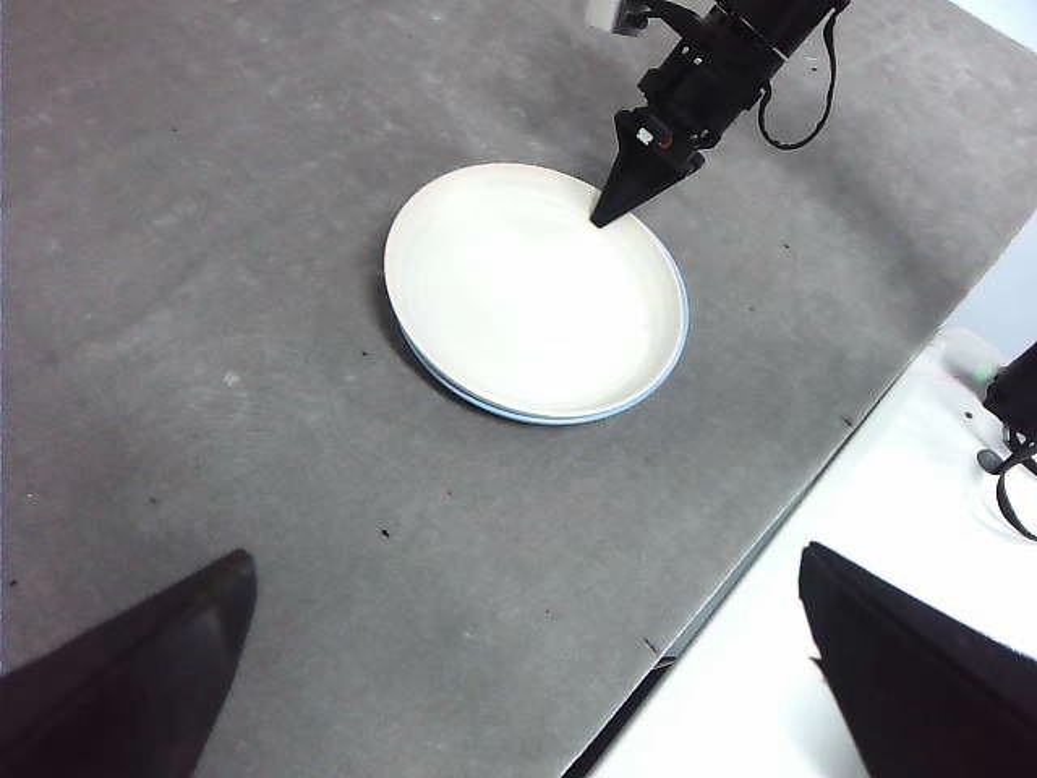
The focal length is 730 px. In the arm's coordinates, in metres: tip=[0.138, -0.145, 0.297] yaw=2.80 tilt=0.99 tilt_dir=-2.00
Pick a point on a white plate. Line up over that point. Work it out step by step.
White plate: at (527, 292)
Going straight down, the gripper lands: below the picture
Gap right in the picture: about 0.029 m
Gap up in the picture: about 0.304 m
Picture right, in the arm's axes = (cos(yaw), sin(yaw)) = (cos(2.80), sin(2.80)) = (-0.942, 0.335)
Picture up, in the arm's axes = (-sin(yaw), cos(yaw)) = (-0.335, -0.942)
Move = gap right * picture right + gap up * picture up = 0.029 * (-0.942, 0.335) + 0.304 * (-0.335, -0.942) = (-0.129, -0.277) m
Target = tip + move = (0.138, -0.145) + (-0.129, -0.277) = (0.009, -0.422) m
Distance to move = sqrt((-0.129)^2 + (-0.277)^2) = 0.306 m
Already lined up (within 0.02 m)? 0.306 >= 0.02, so no
